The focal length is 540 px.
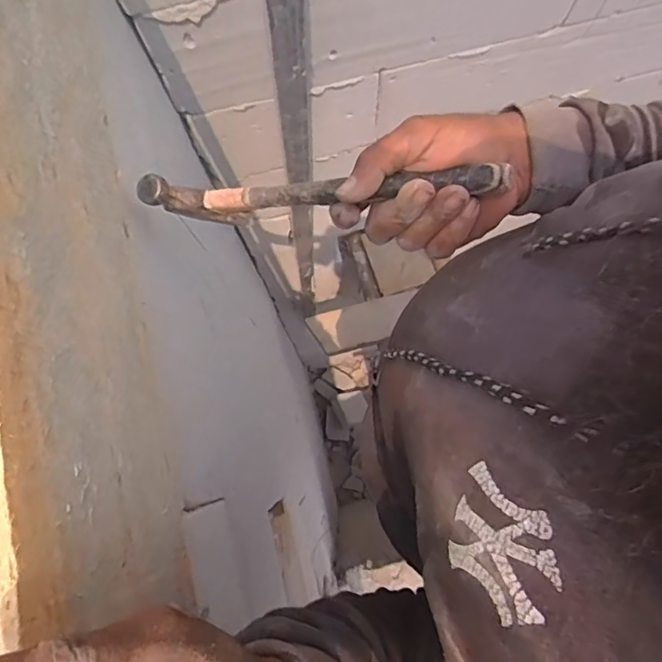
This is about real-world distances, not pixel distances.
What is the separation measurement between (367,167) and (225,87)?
0.506 metres

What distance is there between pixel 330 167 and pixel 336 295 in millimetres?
894

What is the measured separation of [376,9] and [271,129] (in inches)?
9.98

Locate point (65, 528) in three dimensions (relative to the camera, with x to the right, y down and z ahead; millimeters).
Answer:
(-97, 72, 198)

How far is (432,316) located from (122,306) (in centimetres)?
23.0

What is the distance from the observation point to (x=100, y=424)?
0.809ft

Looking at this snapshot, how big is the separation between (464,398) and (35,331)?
21.6 centimetres

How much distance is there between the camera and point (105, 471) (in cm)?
24.0

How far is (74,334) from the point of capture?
0.804 feet

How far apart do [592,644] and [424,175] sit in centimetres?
28.7

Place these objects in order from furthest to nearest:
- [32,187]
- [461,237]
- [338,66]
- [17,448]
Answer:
1. [338,66]
2. [461,237]
3. [32,187]
4. [17,448]

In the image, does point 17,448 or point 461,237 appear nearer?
point 17,448

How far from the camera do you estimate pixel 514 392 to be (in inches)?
10.47

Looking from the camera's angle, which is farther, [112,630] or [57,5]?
[57,5]

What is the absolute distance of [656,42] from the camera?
949mm

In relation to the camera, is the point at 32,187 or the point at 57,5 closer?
the point at 32,187

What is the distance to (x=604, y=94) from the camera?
110.6 cm

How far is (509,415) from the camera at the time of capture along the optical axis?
0.863ft

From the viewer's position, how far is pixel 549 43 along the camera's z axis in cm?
88.2

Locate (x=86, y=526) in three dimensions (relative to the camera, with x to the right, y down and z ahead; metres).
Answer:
(-0.096, 0.077, 0.213)

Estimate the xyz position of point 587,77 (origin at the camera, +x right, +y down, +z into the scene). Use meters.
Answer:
(0.481, -0.476, 1.018)

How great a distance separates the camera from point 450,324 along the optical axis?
0.390 m

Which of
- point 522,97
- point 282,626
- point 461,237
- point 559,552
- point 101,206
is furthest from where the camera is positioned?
point 522,97
